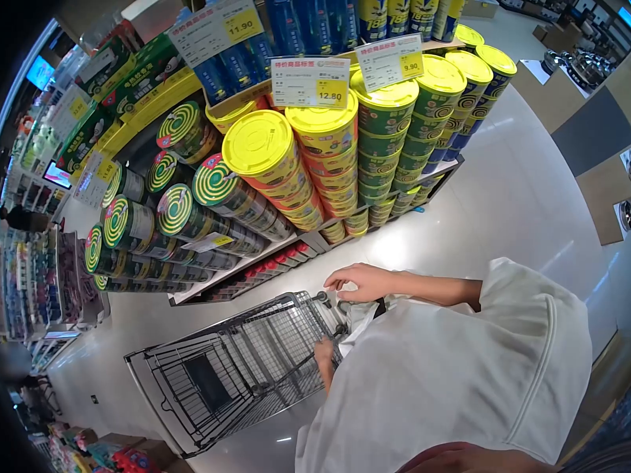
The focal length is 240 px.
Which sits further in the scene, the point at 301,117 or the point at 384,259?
the point at 384,259

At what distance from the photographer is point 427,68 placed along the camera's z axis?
15.91 inches

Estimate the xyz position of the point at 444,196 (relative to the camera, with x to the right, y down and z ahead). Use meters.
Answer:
(0.944, -0.308, 1.591)

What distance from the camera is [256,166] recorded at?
1.377ft

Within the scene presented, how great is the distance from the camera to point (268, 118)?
1.376 feet

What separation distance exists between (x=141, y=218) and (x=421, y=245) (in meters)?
1.57

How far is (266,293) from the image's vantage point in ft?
5.11

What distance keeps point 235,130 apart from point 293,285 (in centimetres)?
120.6

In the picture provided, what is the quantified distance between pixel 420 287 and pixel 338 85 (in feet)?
1.35

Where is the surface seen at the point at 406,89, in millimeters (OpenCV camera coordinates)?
(171, -299, 395)

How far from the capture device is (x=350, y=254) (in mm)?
1582

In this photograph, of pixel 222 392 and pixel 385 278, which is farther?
pixel 222 392

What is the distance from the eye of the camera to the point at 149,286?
30.32 inches

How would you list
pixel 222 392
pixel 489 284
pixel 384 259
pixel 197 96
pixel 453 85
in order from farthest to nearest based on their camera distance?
pixel 384 259 → pixel 222 392 → pixel 197 96 → pixel 453 85 → pixel 489 284

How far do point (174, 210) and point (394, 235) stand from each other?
1.39 metres

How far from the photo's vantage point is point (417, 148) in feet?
2.07

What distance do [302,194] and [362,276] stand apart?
28.3 centimetres

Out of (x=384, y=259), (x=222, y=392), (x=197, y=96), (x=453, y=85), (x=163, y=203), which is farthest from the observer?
(x=384, y=259)

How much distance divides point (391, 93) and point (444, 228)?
4.613ft

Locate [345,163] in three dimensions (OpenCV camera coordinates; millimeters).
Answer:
(67, -169, 543)

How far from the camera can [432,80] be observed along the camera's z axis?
0.40 meters

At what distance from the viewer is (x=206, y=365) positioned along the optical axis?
975 millimetres
